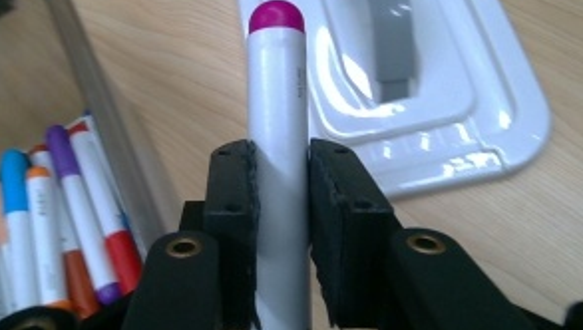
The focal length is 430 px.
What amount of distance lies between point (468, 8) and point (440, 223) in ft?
0.487

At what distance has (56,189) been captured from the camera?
270 millimetres

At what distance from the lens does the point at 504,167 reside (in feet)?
0.857

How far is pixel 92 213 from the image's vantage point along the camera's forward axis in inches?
10.50

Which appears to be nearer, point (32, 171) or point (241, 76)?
point (32, 171)

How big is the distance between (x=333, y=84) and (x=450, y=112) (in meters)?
0.074

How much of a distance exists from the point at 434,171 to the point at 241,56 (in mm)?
156

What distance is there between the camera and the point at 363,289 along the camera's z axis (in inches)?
2.87

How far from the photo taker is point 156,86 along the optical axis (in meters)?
0.317

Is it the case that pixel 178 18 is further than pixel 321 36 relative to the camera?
Yes

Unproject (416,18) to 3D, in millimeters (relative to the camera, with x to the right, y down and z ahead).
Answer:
(85, -100, 302)

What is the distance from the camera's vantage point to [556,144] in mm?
273

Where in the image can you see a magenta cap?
(277, 16)

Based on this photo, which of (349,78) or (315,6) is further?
(315,6)

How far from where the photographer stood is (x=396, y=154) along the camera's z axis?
0.273 metres

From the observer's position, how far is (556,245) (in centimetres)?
25.4

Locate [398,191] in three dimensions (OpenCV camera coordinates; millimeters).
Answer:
(62, 15, 265)

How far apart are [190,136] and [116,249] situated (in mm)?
91
